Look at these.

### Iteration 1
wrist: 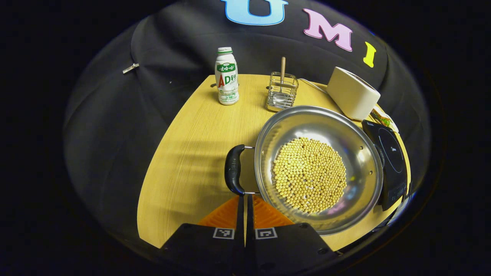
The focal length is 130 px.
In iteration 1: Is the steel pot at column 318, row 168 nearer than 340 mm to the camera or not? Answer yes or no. Yes
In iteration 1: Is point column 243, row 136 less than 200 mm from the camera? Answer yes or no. No

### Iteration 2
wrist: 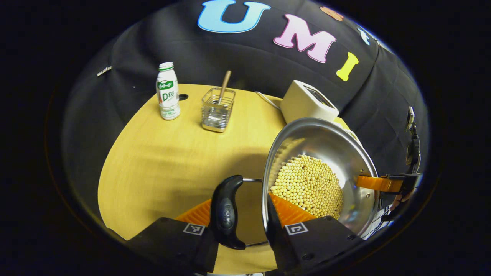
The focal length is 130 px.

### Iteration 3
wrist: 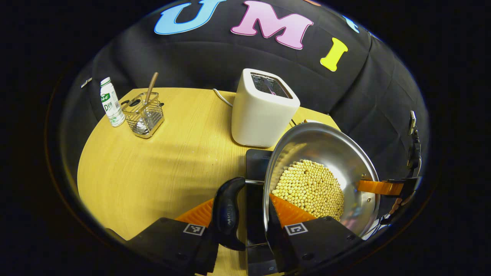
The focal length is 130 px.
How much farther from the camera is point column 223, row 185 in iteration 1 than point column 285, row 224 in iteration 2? 140 mm
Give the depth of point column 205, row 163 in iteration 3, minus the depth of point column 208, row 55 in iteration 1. -190 mm
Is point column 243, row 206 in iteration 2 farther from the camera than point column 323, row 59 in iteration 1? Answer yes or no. No
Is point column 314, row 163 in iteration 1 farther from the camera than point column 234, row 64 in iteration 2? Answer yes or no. No
